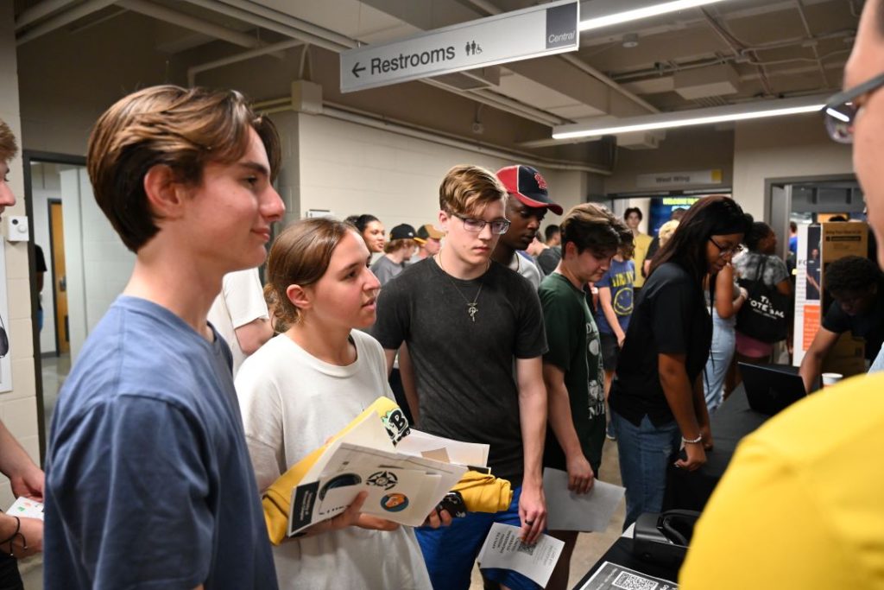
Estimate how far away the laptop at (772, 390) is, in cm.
239.3
